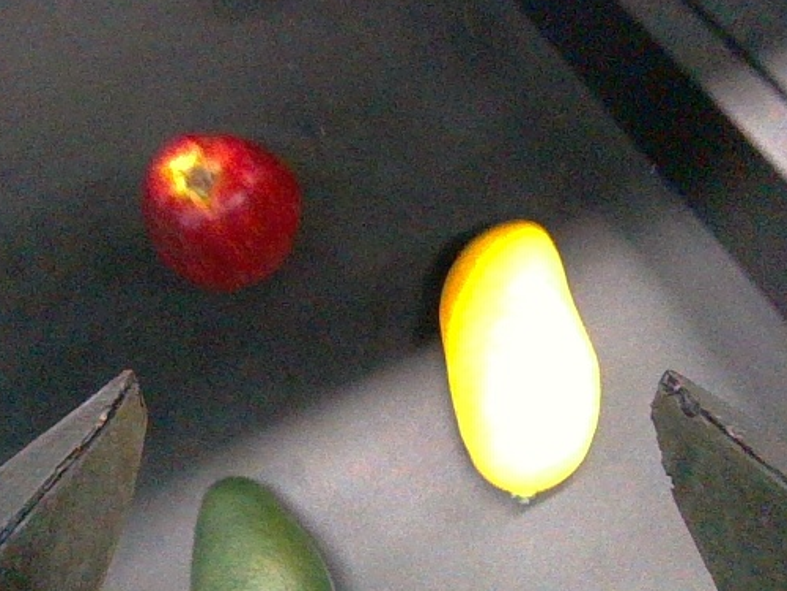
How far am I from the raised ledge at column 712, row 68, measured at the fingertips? 25.9 cm
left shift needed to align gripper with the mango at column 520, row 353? no
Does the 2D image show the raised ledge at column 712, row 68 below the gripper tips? no
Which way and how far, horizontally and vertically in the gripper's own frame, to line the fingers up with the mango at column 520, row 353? right by 6.9 cm, then down by 10.0 cm
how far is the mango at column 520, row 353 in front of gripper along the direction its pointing 12.9 cm
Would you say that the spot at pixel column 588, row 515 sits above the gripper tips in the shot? no
